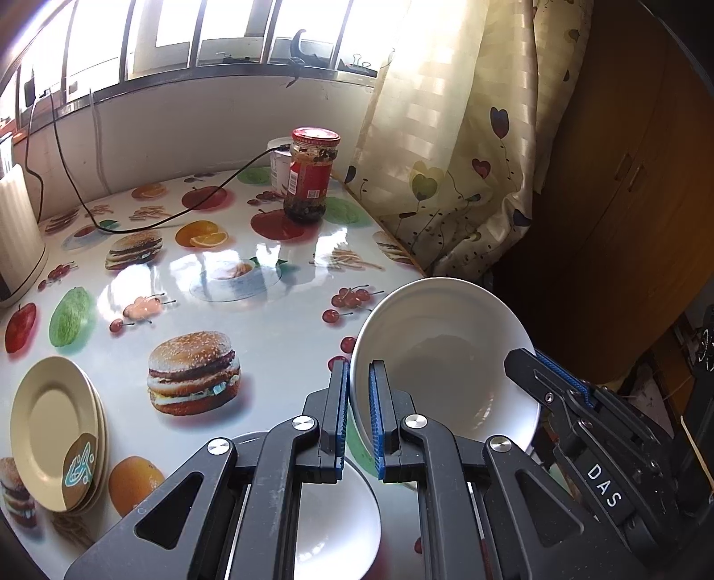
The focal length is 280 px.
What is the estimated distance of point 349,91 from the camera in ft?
1.532

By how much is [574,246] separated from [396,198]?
62.4 cm

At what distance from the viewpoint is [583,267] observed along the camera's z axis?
63.0 centimetres

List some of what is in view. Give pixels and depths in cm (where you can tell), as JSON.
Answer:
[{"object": "table", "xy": [277, 321], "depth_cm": 27.5}, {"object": "black cable", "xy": [147, 227]}, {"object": "red-lidded jar", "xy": [311, 176], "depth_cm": 34.4}]

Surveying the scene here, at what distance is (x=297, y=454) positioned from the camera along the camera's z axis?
2.74 inches

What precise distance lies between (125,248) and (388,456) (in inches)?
16.36

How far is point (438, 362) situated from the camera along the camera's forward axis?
0.156 meters

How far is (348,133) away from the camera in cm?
54.5

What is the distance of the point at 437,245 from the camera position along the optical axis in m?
0.540

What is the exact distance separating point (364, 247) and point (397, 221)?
0.197m

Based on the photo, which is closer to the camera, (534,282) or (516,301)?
(534,282)

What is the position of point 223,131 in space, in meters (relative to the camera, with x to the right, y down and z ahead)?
(-0.255, -0.326, 0.416)

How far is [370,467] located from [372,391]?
146 millimetres

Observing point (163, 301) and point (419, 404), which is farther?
point (163, 301)

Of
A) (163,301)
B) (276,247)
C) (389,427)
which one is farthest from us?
(276,247)

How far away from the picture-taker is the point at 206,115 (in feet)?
1.221

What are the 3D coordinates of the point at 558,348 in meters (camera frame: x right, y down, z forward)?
(0.698, 0.168, 0.742)

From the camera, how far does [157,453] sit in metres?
0.156
